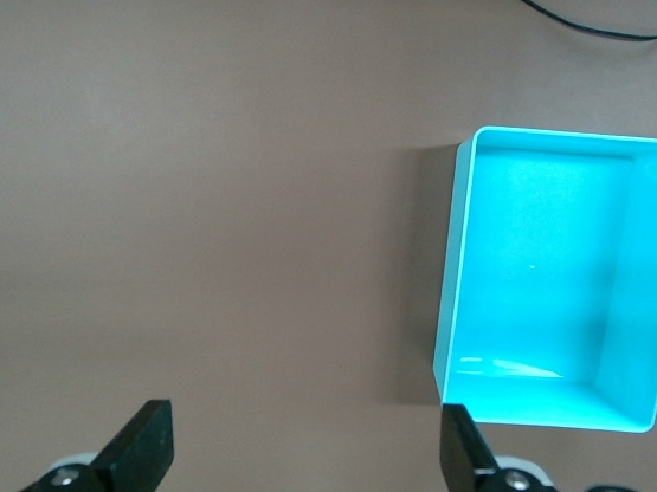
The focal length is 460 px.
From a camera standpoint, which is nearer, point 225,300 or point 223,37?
point 223,37

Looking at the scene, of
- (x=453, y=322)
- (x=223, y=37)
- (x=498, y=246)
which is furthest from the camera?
(x=498, y=246)

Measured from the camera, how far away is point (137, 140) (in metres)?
0.555

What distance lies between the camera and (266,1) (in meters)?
0.526

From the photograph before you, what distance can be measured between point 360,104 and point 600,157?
0.301 m

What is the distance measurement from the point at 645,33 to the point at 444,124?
256mm

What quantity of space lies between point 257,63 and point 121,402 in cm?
47.1

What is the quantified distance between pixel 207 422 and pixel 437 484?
0.326 m

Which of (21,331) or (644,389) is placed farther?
(21,331)

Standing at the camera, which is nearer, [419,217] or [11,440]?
[419,217]

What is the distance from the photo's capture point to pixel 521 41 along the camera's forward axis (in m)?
0.527

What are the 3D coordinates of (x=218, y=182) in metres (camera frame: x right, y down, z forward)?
(-0.134, -0.077, 0.562)

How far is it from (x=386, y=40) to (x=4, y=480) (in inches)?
30.23

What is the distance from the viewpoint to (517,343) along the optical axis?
0.591m

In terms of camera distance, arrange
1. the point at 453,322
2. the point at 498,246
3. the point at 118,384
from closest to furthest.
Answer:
the point at 453,322, the point at 498,246, the point at 118,384

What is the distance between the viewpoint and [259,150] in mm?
555

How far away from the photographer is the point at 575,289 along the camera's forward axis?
22.71 inches

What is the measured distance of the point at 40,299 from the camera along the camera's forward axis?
0.591 metres

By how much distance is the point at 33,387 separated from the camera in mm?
611

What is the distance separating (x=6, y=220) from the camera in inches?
22.62

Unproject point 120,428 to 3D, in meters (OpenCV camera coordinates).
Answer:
(-0.280, 0.246, 0.619)

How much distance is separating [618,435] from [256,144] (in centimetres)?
61.7

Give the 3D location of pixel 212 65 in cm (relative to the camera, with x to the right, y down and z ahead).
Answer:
(-13.6, -21.2, 53.9)
